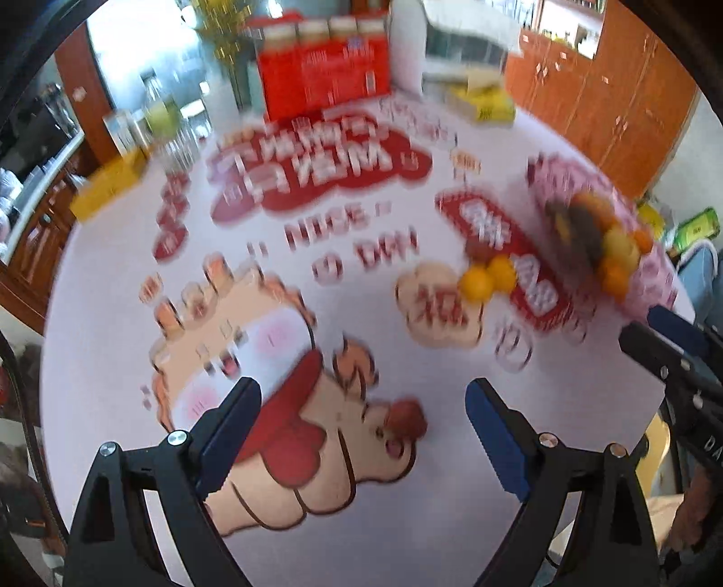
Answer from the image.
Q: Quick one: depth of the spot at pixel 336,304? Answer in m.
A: 0.250 m, roughly.
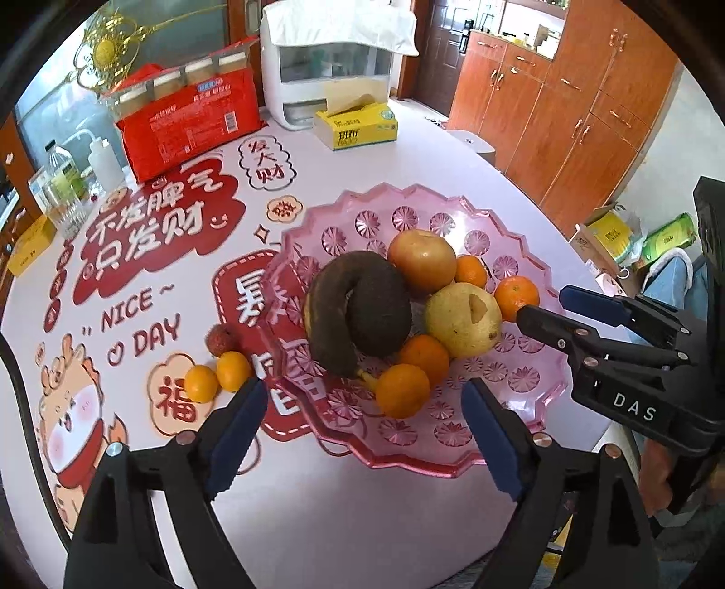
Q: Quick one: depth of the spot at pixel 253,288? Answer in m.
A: 0.286 m, roughly.
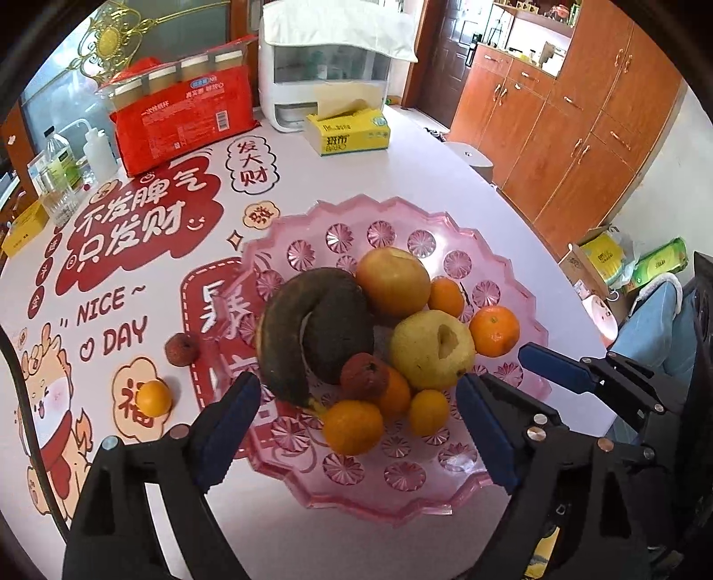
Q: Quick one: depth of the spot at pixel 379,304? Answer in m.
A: 0.223 m, roughly.
